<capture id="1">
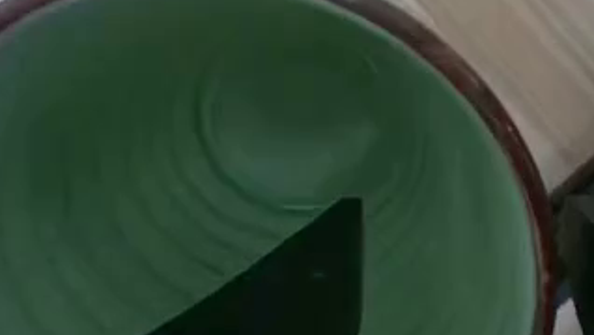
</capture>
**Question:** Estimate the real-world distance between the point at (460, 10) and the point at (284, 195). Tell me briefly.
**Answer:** Approximately 7.1 cm.

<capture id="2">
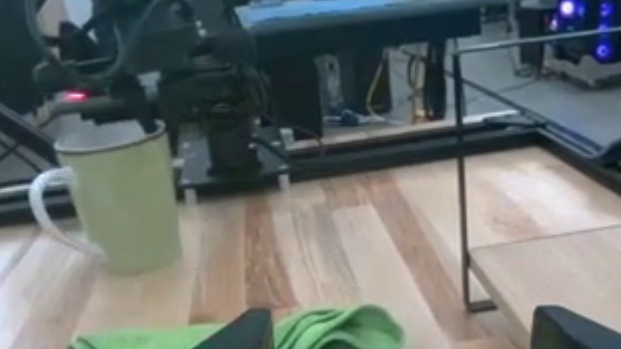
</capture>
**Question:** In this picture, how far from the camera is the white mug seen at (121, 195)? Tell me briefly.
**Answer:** Depth: 57.7 cm.

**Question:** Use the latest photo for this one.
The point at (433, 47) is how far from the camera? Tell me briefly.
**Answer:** Maybe 120.0 cm.

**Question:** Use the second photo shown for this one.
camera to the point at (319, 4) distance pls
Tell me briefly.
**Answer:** Looks like 131.7 cm.

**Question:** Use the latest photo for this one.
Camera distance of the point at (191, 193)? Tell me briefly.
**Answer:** Roughly 74.8 cm from the viewpoint.

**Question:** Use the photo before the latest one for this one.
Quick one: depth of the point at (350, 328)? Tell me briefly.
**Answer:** About 9.2 cm from the camera.

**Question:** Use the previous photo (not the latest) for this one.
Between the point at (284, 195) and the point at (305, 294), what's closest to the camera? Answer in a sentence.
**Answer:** The point at (305, 294) is nearer the lens.

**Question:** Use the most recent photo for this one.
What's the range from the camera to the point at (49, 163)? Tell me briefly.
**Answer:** Looks like 75.8 cm.

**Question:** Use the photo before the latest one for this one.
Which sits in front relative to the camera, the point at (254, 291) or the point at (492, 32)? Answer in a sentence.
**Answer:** The point at (254, 291) is nearer the lens.

